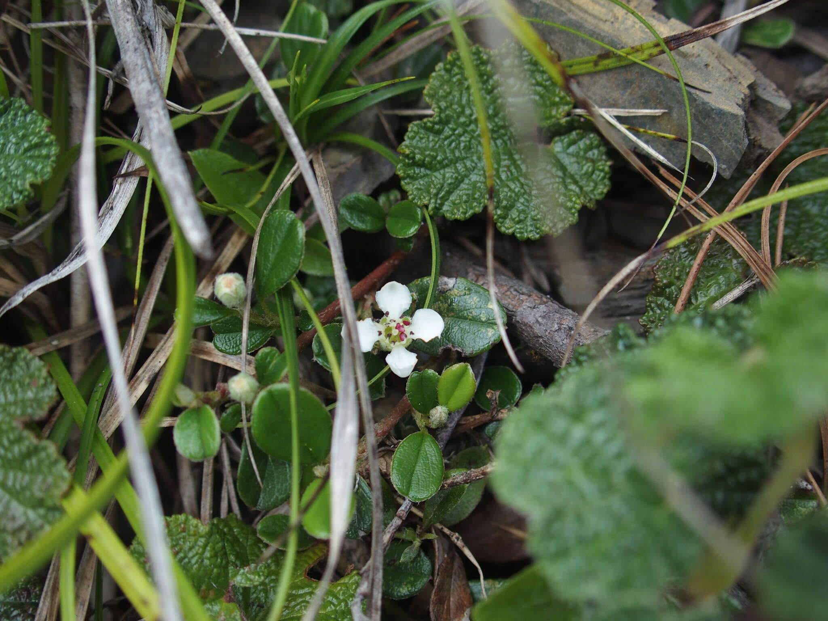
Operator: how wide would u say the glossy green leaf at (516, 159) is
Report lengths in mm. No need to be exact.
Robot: roughly 23 mm
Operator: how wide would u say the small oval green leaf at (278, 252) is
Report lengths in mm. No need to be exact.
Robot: roughly 5 mm
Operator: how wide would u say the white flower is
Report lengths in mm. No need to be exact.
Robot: roughly 10 mm
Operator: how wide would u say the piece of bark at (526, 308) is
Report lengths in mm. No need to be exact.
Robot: roughly 6 mm
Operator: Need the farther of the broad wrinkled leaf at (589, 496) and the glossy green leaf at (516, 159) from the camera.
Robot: the glossy green leaf
